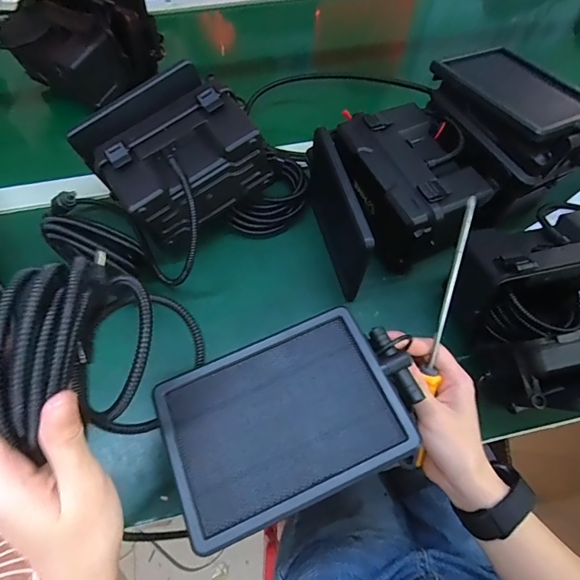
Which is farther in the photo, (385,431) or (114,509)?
(385,431)

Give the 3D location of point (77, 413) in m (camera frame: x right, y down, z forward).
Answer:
(-0.114, 0.067, 0.216)

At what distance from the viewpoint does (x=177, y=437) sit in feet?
0.945

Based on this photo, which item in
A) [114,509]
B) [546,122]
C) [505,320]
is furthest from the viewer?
[546,122]

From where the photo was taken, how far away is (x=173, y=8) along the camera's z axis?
78.4 cm

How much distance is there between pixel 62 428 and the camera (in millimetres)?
208

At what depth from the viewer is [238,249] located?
20.38 inches

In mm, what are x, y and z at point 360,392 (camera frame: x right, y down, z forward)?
(52, 75, 295)

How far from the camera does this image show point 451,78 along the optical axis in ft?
1.522

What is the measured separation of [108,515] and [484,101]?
498mm

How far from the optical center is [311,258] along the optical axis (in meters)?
0.512

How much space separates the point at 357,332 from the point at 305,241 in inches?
9.20

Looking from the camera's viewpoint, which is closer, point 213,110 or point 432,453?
point 432,453

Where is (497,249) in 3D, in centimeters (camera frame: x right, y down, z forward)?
(20.6, -4.0, 39.8)

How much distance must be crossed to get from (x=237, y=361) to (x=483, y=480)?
21.7 centimetres

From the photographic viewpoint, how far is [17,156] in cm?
87.0

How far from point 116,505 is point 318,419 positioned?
0.452ft

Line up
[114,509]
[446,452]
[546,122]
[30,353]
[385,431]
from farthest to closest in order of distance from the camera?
[546,122], [446,452], [385,431], [114,509], [30,353]

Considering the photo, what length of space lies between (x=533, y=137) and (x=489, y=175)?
0.062 m

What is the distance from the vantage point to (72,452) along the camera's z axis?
0.211m

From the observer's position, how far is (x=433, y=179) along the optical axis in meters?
0.424

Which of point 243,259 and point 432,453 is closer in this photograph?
point 432,453

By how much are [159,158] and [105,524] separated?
1.134 ft
